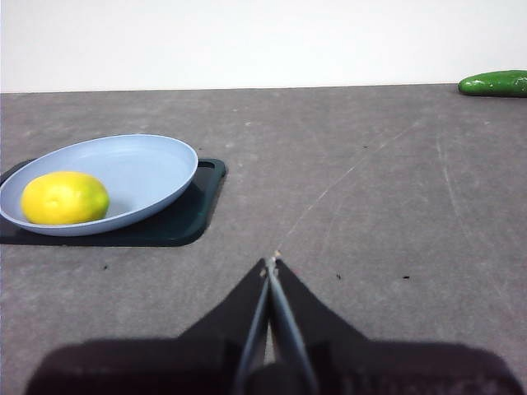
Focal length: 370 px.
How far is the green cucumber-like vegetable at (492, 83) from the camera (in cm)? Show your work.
Actual size: about 4.1 cm
Endpoints: (492, 72), (492, 95)
Size in pixels = 95 - 72 = 23 px
Distance from the camera = focal length * actual size / size in pixels = 370 * 4.1 / 23 = 66.0 cm
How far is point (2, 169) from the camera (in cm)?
48.8
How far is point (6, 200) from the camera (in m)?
0.368
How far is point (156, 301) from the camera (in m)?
0.286
